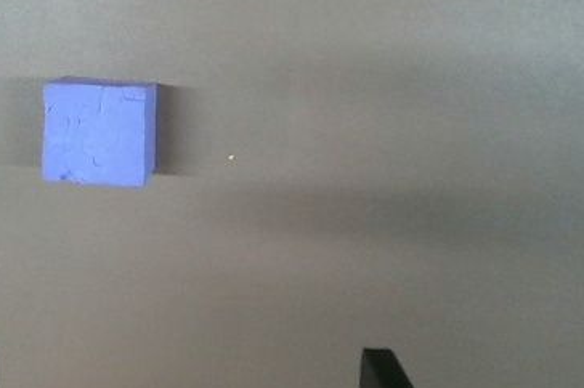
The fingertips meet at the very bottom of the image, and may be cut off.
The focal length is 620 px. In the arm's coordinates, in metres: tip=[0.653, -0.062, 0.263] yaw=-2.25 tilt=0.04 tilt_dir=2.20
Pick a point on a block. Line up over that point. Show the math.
Block: at (100, 121)
Spot straight below the gripper: (206, 188)
Offset right in the image ≈ -0.058 m
Offset up in the image ≈ 0.053 m
Image right, in the arm's axes = (cos(yaw), sin(yaw)) = (cos(-2.25), sin(-2.25)) = (-0.628, -0.778)
Image up, in the arm's axes = (-sin(yaw), cos(yaw)) = (0.778, -0.628)
Move = offset right * image right + offset up * image up = -0.058 * (-0.628, -0.778) + 0.053 * (0.778, -0.628) = (0.078, 0.012) m
Goal = tip + move = (0.653, -0.062) + (0.078, 0.012) = (0.731, -0.050) m
Length of the move = sqrt(0.078^2 + 0.012^2) = 0.079 m
Lined up already (within 0.02 m)? 0.079 >= 0.02, so no
